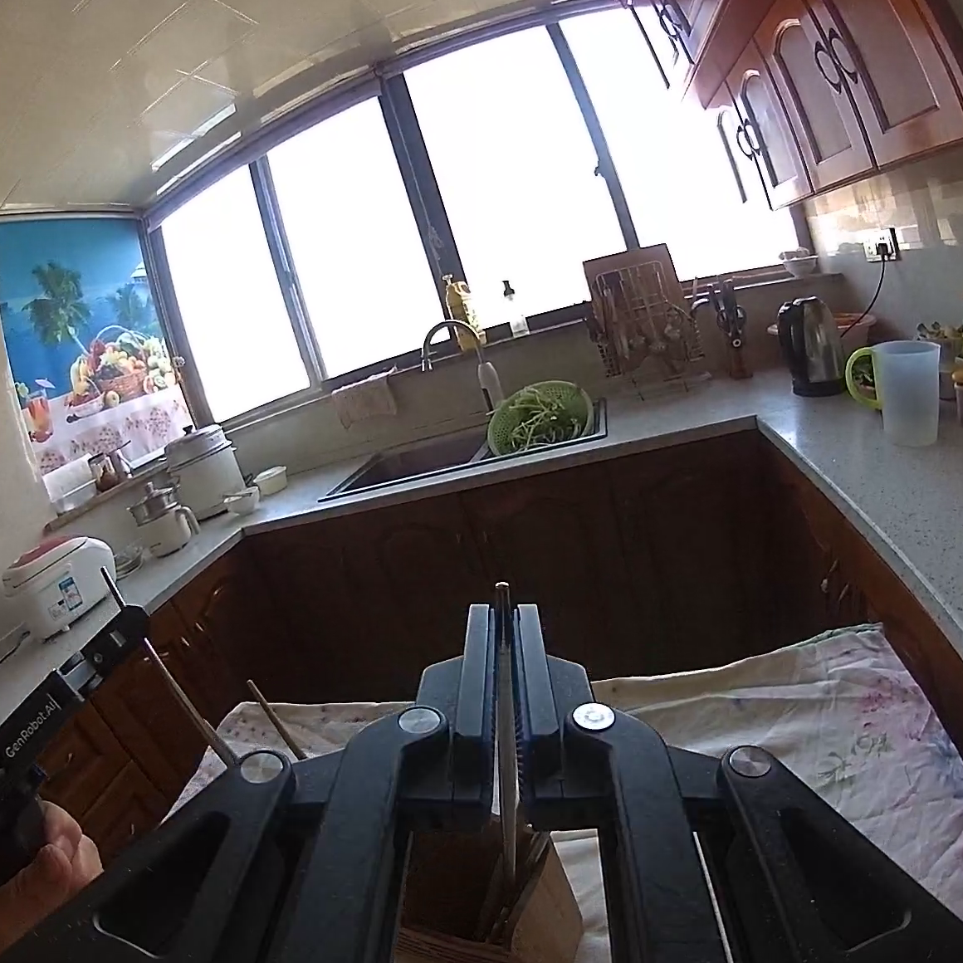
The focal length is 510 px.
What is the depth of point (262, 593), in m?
1.42
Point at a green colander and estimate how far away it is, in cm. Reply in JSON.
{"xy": [539, 414], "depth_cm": 138.5}
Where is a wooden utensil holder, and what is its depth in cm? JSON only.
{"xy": [494, 914], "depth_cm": 20.2}
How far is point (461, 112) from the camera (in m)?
1.51
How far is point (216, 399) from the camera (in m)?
2.11
